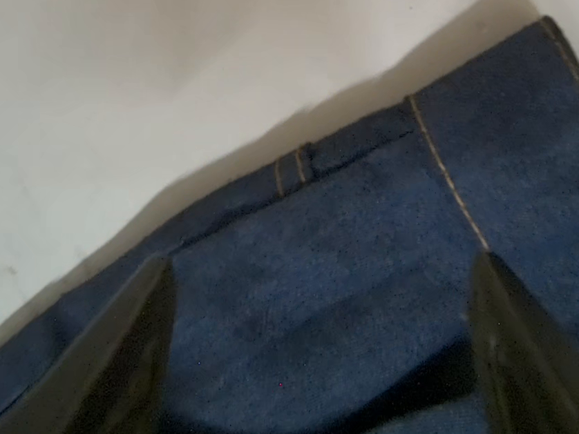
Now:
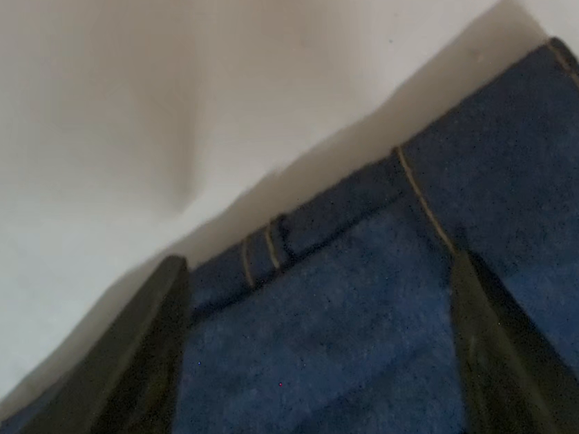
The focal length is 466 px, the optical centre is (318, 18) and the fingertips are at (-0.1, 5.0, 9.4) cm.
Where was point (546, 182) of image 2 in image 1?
[529, 128]
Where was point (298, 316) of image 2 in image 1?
[317, 222]
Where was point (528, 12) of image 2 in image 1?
out of view
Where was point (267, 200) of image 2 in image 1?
[297, 131]
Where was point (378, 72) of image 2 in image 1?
[398, 32]
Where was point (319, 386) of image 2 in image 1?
[328, 287]
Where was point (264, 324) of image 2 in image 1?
[289, 226]
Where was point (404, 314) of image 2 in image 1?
[403, 235]
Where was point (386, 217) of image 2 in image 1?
[396, 147]
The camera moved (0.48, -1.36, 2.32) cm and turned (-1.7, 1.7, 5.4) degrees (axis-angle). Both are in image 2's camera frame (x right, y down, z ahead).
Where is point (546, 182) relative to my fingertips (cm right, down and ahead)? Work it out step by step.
Same point in image 1: (529, 128)
Lens distortion: small
Without the rotation = (529, 128) rotated by (1.7, -1.7, -5.4) degrees = (520, 93)
Disparity in y = 93 - 182 = -89 px
Pixels from centre = 93 - 18 = 75 px
Depth = (focal length × move down - pixels from centre × move ahead) / disparity = (466 × (-1.36) - 75 × 2.32) / (-89) = (-633.76 - 174) / (-89) = -807.76 / (-89) = 9.1 cm
Right of the camera ≈ 4.4 cm
Down from the camera ≈ 3.0 cm
From the fingertips = (right, down, depth) - fingertips = (4.4, 3.0, 9.1) - (-0.1, 5.0, 9.4) = (4.5, -2.0, -0.3) cm
If I closed now, would that point be between the fingertips? no
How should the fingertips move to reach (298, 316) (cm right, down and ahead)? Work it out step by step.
Same point in image 1: (317, 222)
Lens distortion: small
Without the rotation = (317, 222) rotated by (1.7, -1.7, -5.4) degrees = (322, 206)
Disparity in y = 206 - 316 = -110 px
Pixels from centre = 206 - 18 = 188 px
Depth = (focal length × move down - pixels from centre × move ahead) / disparity = (466 × (-1.36) - 188 × 2.32) / (-110) = (-633.76 - 436.16) / (-110) = -1069.92 / (-110) = 9.7 cm
Right of the camera ≈ -0.4 cm
Down from the camera ≈ 5.9 cm
From the fingertips = (right, down, depth) - fingertips = (-0.4, 5.9, 9.7) - (-0.1, 5.0, 9.4) = (-0.3, 0.9, 0.3) cm
If I closed now, would that point be between the fingertips? yes
